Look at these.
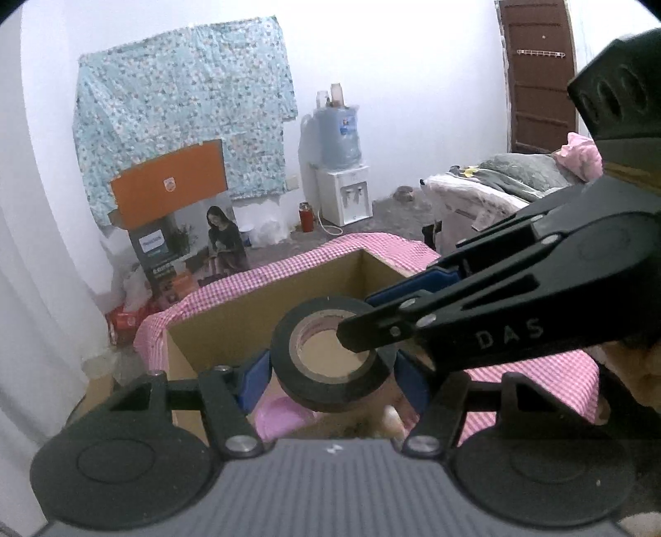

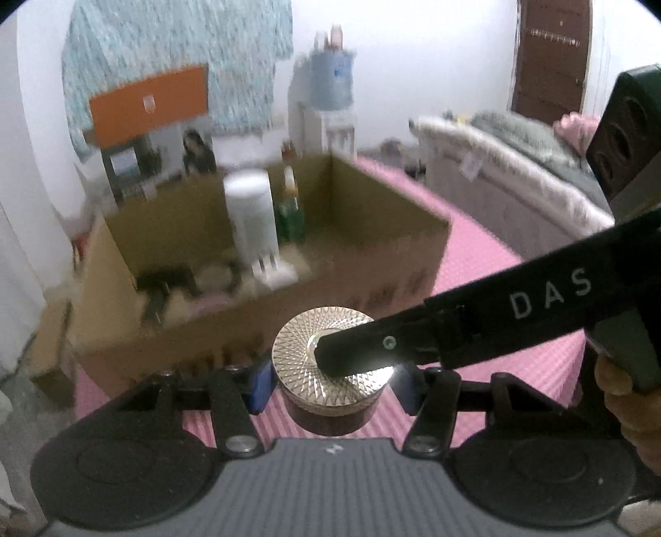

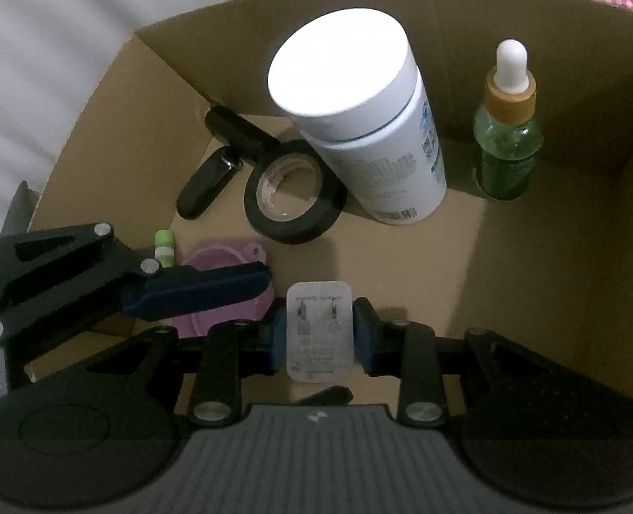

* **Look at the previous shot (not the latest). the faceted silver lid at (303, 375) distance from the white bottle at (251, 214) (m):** 0.24
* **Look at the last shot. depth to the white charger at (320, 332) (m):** 0.13
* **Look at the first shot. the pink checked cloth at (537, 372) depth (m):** 0.35
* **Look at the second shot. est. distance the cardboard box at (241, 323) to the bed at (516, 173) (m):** 0.66
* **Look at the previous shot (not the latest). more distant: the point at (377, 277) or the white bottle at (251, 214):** white bottle at (251, 214)
